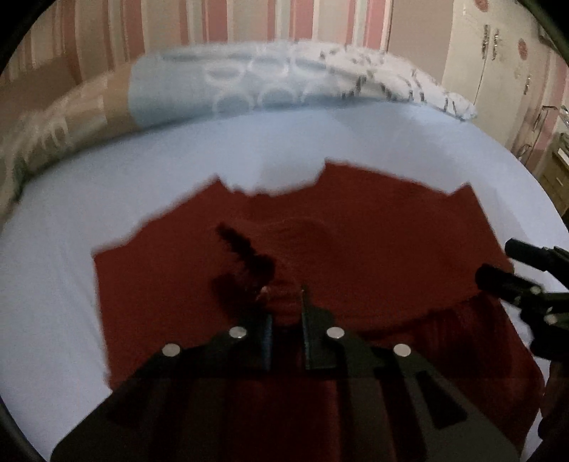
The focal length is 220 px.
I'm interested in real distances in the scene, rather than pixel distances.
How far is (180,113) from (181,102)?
0.03 m

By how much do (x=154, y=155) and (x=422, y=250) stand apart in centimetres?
42.1

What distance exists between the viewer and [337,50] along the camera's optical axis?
52.4 cm

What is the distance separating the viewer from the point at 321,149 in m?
0.32

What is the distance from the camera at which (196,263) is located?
17.9cm

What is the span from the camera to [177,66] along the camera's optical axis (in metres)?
0.35

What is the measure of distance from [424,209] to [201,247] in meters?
0.23

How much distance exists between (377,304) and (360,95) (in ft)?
1.70

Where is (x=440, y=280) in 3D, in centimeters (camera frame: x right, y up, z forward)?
(13.5, -4.1, 15.2)

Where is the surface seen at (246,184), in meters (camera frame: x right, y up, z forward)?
(-0.048, 0.061, 0.265)

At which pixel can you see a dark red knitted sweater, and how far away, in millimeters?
(373, 248), 179 millimeters

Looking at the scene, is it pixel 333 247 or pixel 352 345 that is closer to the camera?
pixel 352 345

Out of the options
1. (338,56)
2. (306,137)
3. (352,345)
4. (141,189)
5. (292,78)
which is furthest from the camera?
(338,56)

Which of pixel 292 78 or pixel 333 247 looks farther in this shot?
pixel 292 78

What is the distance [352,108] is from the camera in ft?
1.49

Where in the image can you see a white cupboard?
(498, 71)

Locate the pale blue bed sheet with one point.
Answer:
[71, 284]

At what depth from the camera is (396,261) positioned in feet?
0.56

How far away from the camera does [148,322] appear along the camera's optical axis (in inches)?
5.61

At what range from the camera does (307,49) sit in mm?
493
